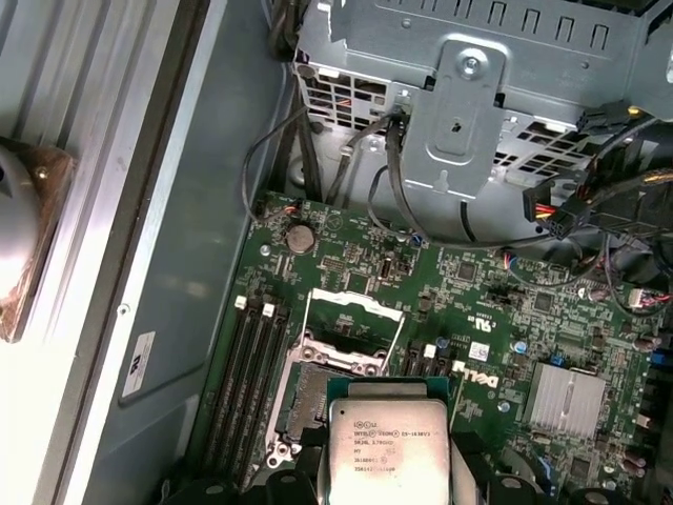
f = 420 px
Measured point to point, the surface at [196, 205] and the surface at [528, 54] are 19.7 centimetres apart.
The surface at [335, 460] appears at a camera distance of 13.6 centimetres.
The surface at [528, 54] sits 22.6 centimetres from the camera.
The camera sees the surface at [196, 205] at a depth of 21.4 centimetres.
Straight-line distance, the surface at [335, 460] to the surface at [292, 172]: 23.6 centimetres.
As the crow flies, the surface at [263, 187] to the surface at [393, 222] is 10.2 centimetres.
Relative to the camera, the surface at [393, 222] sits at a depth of 30.7 centimetres.
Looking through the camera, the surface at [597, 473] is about 28.8 centimetres away.
